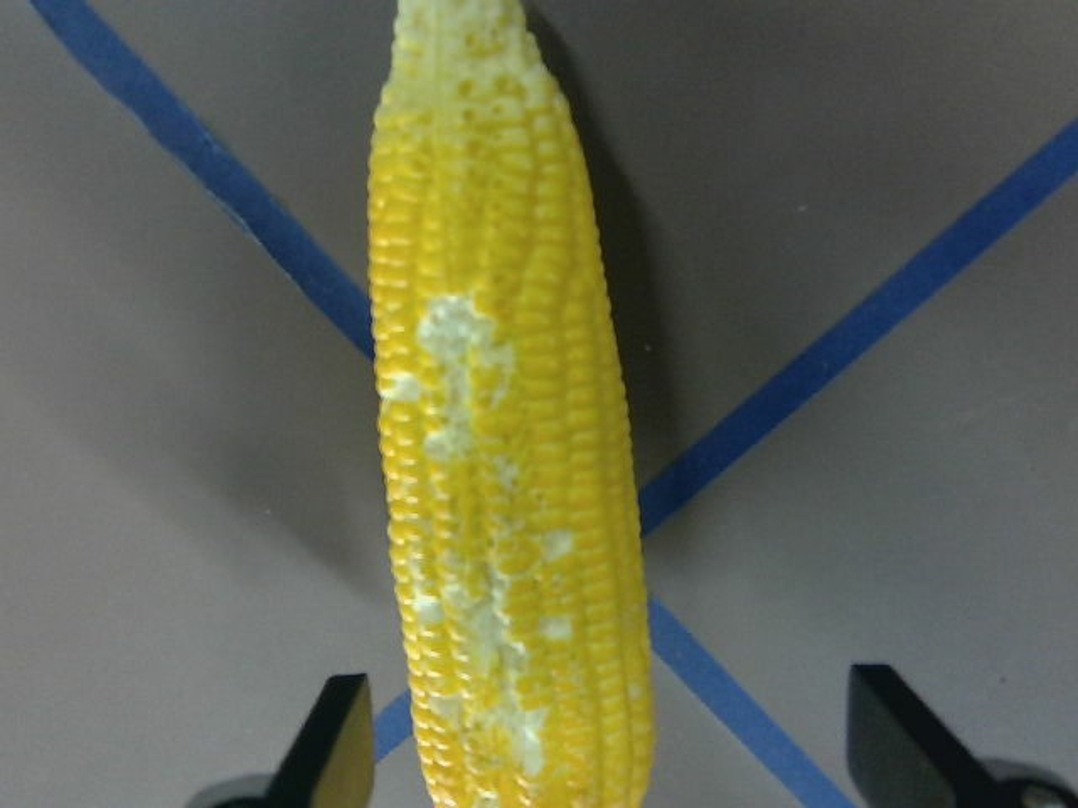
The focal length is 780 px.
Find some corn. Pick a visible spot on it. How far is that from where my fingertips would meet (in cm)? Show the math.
Where the fingertips would meet: pixel (604, 687), depth ≈ 16.0 cm
Corn: pixel (502, 419), depth ≈ 13.7 cm
Ahead = object depth − fingertip depth = 13.7 − 16.0 = -2.3 cm
Right of the fingertips ≈ -2.0 cm
Down from the fingertips ≈ -5.5 cm
Total distance = √(ahead² + right² + down²) = √((-2.3)² + (-2.0)² + (-5.5)²) = 6.3 cm
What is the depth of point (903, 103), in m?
0.168
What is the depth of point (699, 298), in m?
0.176
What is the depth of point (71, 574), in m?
0.188
